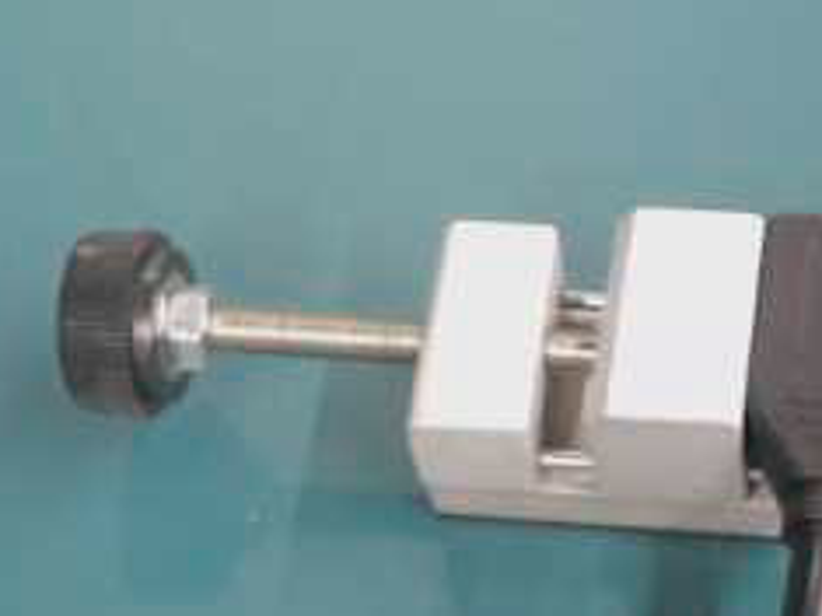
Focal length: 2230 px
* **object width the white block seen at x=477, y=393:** 1.2 centimeters.
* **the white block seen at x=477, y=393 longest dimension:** 2.7 centimeters.
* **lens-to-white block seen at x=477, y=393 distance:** 21.7 centimeters.
